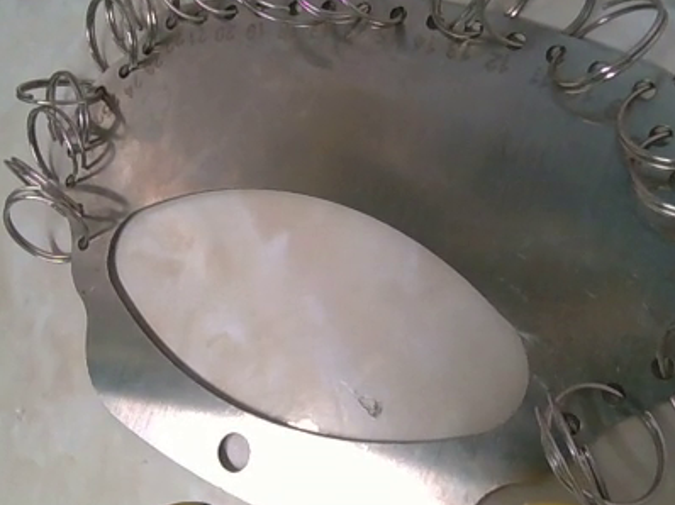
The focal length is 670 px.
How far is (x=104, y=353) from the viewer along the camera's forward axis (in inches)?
6.97

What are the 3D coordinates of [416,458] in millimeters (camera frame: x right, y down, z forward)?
(16, 42, 134)

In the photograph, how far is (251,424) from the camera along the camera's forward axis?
6.01 inches

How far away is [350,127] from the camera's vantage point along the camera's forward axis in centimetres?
15.7

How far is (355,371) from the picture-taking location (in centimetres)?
14.4

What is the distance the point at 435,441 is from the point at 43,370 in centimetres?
11.4

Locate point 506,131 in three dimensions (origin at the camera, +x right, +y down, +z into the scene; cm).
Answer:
(3.5, -2.5, 14.0)

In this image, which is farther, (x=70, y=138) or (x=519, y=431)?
(x=70, y=138)

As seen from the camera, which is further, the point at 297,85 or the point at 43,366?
the point at 43,366

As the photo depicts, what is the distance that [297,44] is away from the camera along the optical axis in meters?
0.17

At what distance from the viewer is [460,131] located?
0.14 metres

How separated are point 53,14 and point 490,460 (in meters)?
0.19

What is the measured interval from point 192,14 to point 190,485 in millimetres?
124

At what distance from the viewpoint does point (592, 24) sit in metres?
0.14

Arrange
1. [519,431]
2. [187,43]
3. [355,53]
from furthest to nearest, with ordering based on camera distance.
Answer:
[187,43]
[355,53]
[519,431]

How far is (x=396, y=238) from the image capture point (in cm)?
14.6

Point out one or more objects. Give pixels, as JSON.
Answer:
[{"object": "keyring", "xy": [499, 192]}]

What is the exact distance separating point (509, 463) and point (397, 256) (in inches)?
1.91
